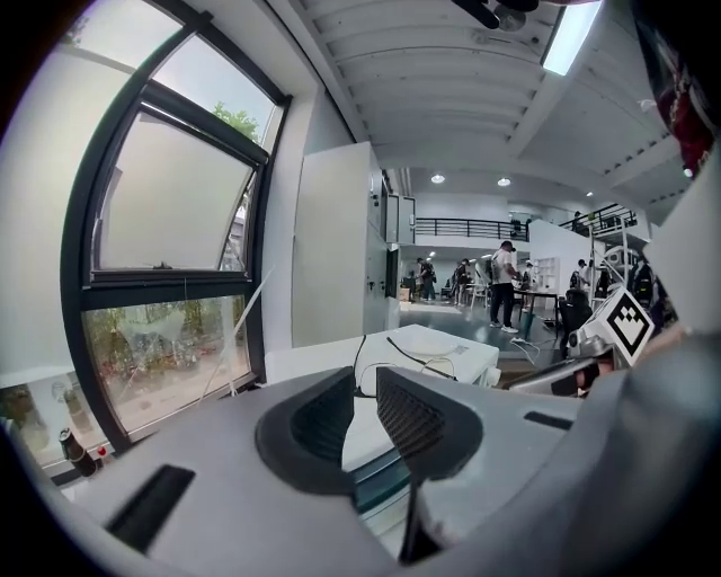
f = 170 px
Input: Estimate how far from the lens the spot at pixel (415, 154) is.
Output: 180.3 centimeters
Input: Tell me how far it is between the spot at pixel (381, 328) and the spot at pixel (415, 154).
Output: 211.8 centimeters
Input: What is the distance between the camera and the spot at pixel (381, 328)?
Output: 126.1 centimeters
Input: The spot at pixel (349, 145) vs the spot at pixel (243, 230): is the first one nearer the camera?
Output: yes
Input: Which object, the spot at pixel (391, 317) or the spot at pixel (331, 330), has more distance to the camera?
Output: the spot at pixel (391, 317)
